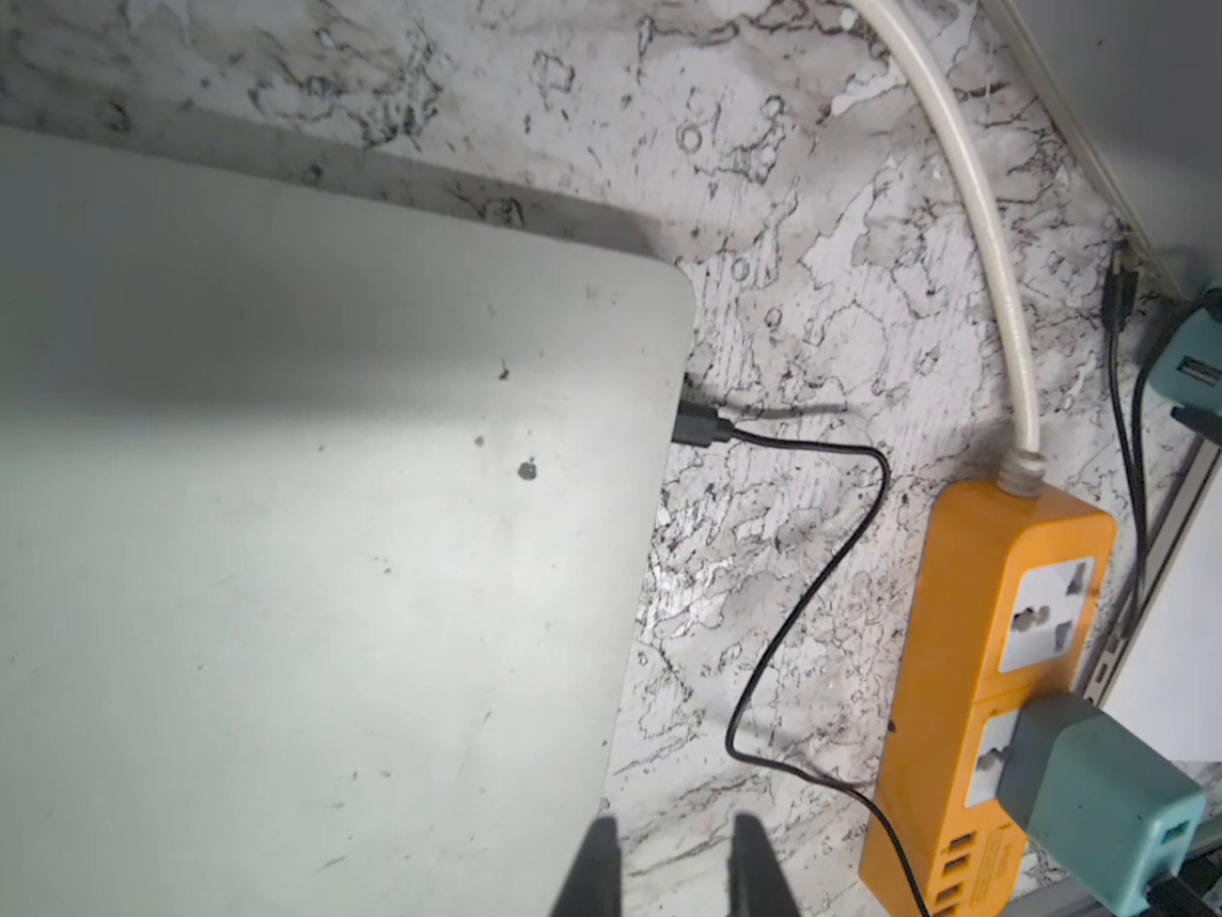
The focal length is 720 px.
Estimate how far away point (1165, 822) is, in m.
0.194
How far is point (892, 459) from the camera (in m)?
0.213
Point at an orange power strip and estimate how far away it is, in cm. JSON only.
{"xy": [1012, 574], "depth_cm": 20.4}
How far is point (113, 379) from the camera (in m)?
0.117
